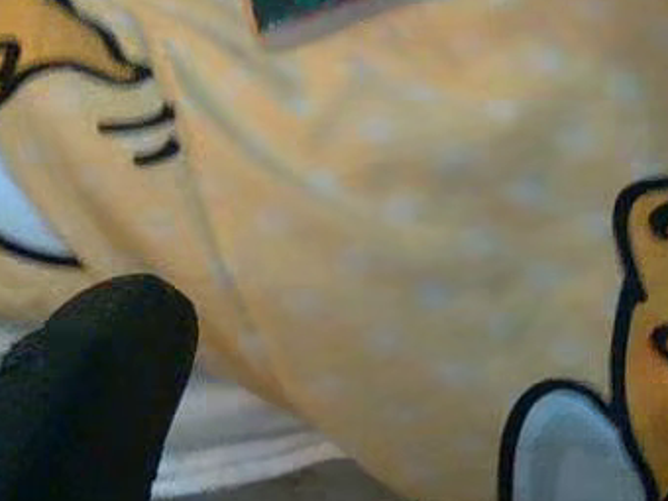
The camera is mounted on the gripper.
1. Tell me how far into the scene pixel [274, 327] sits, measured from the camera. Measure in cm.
Pixel [274, 327] sits about 28.1 centimeters away.
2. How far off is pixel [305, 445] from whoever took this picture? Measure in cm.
Around 35.8 centimeters.
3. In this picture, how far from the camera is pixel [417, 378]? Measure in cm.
Around 28.6 centimeters.
